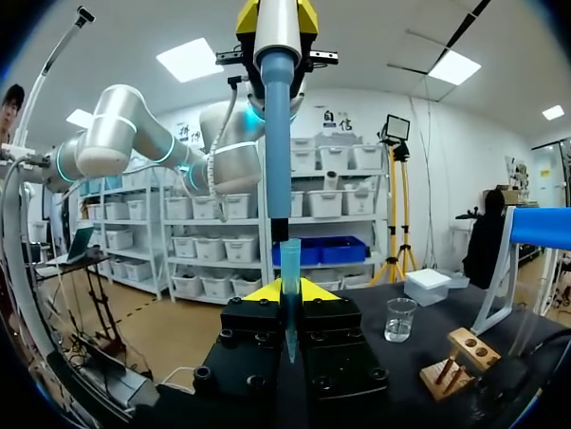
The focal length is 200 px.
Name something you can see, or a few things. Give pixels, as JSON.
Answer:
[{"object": "thin clear test tube", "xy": [288, 322]}]

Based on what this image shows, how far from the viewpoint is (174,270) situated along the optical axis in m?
2.10

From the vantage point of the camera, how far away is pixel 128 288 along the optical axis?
6.737 feet

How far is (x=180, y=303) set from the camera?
1.93m

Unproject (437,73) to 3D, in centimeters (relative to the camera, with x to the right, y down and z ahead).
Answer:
(184.8, -170.6, 143.0)

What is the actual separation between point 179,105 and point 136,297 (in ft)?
8.95

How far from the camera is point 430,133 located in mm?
2098

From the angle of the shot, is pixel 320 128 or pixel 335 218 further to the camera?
pixel 320 128

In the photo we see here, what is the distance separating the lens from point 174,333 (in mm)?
1333

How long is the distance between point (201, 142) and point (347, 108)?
1970 millimetres

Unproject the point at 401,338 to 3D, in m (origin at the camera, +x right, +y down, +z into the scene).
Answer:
(0.234, 0.257, 0.300)

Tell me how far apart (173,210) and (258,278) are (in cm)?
117.3

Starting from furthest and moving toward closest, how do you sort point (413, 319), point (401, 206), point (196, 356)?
point (401, 206) → point (196, 356) → point (413, 319)

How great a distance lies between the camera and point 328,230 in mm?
2283

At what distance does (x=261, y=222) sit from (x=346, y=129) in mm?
1529

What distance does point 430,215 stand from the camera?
2084mm

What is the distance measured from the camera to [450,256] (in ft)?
6.90

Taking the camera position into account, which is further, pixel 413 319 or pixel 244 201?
pixel 244 201
